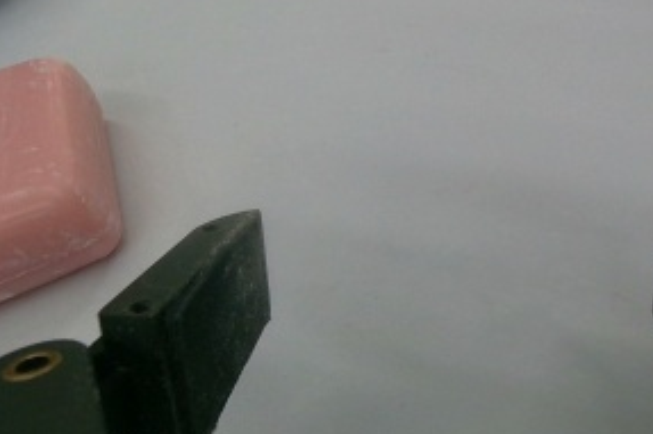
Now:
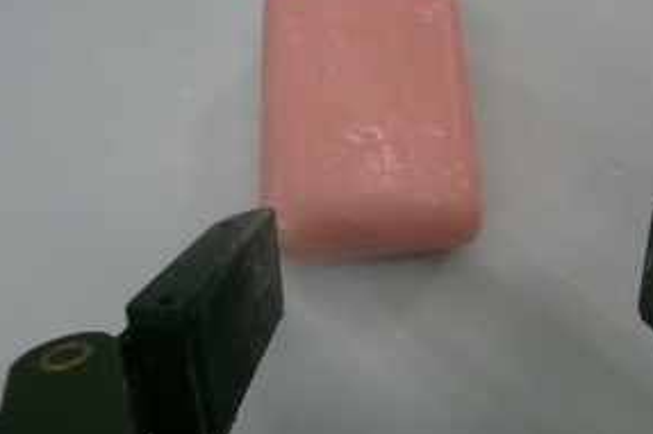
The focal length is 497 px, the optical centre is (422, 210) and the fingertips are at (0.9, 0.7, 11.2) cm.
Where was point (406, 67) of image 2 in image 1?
[8, 118]
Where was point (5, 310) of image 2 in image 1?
out of view
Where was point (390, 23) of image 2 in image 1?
out of view
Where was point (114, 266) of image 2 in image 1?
out of view
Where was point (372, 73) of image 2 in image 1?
out of view
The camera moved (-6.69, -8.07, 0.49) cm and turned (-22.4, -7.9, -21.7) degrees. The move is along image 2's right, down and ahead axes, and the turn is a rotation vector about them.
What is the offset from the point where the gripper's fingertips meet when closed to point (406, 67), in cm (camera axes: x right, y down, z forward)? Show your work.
In image 1: (8, 118)
Lens distortion: small
With the camera's turn undone = (8, 118) rotated by (22.4, 7.9, 21.7) degrees = (142, -250)
Disparity in y = -250 - 67 = -317 px
Pixels from centre = -250 - 210 = -460 px
Depth = (focal length * move down - pixels from centre * move ahead) / disparity = (497 * (-8.07) - (-460) * 0.49) / (-317) = (-4010.79 - (-225.4)) / (-317) = -3785.39 / (-317) = 11.9 cm
Right of the camera = (x - centre x) * depth / focal length = (406 - 422) * 11.9 / 497 = -0.4 cm
Down from the camera = (y - centre y) * depth / focal length = (67 - 210) * 11.9 / 497 = -3.4 cm
From the fingertips = (right, down, depth) - fingertips = (-0.4, -3.4, 11.9) - (0.9, 0.7, 11.2) = (-1.3, -4.1, 0.7) cm
If I closed now, would that point be between the fingertips? no
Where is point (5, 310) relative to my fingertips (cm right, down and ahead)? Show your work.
In image 1: out of view, so can't triangulate
Estimated depth ~ 13.3 cm
Right of the camera = (x - centre x) * depth / focal length = (5 - 422) * 13.3 / 497 = -11.2 cm
Down from the camera = (y - centre y) * depth / focal length = (310 - 210) * 13.3 / 497 = 2.7 cm
From the fingertips = (right, down, depth) - fingertips = (-11.2, 2.7, 13.3) - (0.9, 0.7, 11.2) = (-12.1, 2.0, 2.1) cm
If I closed now, would that point be between the fingertips? no
